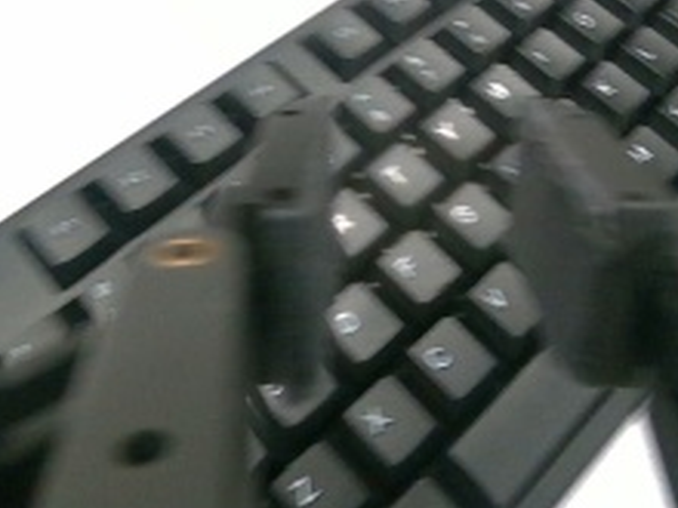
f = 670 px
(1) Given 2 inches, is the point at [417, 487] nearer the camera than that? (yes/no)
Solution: No
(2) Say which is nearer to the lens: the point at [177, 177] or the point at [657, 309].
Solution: The point at [657, 309]
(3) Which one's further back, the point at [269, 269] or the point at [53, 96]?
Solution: The point at [53, 96]
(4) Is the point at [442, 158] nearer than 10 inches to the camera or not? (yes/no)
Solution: Yes
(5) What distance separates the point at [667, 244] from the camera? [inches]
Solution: 3.2 inches
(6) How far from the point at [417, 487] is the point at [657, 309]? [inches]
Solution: 2.7 inches
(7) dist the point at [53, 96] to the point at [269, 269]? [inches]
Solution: 5.4 inches
